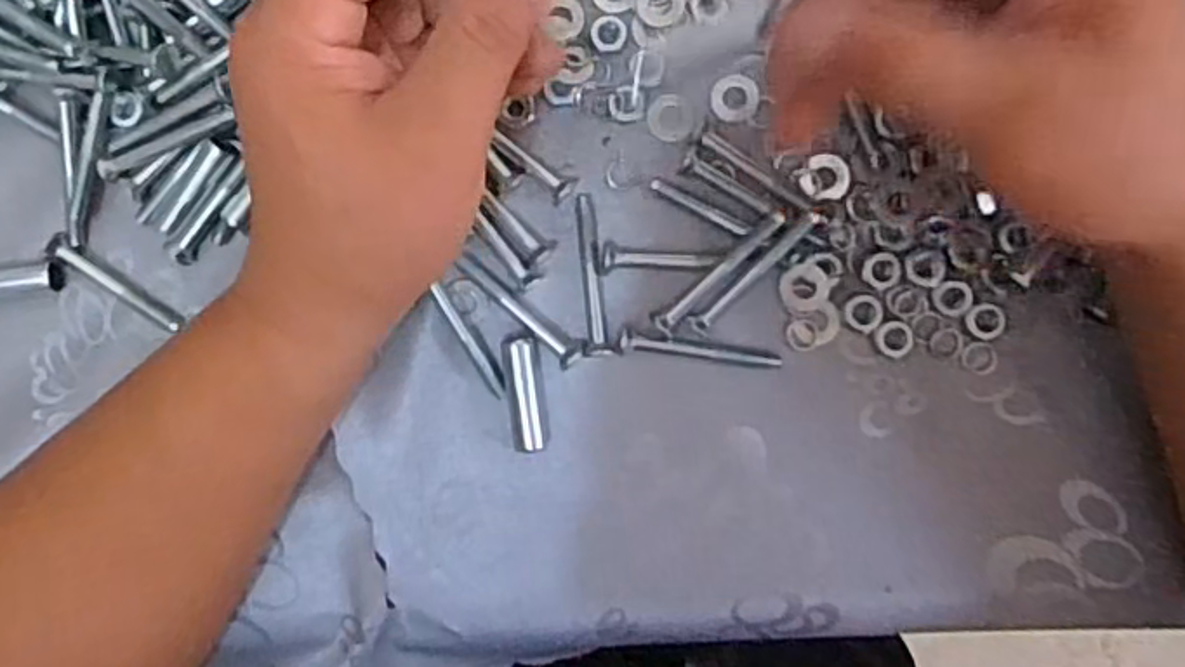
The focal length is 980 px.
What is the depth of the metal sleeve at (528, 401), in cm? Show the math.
Edge pixels: (518, 335), (533, 453)
Physical size ≈ 4.1 cm
Size in the image = √((533 - 518)² + (453 - 335)²) = 119 px
Distance from the camera = focal length × physical size / size in the image = 980 × 4.1 / 119 = 33.8 cm
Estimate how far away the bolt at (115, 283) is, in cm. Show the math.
Edge pixels: (50, 242), (180, 328)
Physical size ≈ 5.6 cm
Size in the image = √((180 - 50)² + (328 - 242)²) = 156 px
Distance from the camera = focal length × physical size / size in the image = 980 × 5.6 / 156 = 35.2 cm
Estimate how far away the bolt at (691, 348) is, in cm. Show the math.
Edge pixels: (619, 339), (783, 359)
Physical size ≈ 5.7 cm
Size in the image = √((783 - 619)² + (359 - 339)²) = 165 px
Distance from the camera = focal length × physical size / size in the image = 980 × 5.7 / 165 = 33.9 cm
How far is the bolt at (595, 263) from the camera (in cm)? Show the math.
Edge pixels: (585, 192), (602, 353)
Physical size ≈ 5.6 cm
Size in the image = √((602 - 585)² + (353 - 192)²) = 162 px
Distance from the camera = focal length × physical size / size in the image = 980 × 5.6 / 162 = 33.9 cm
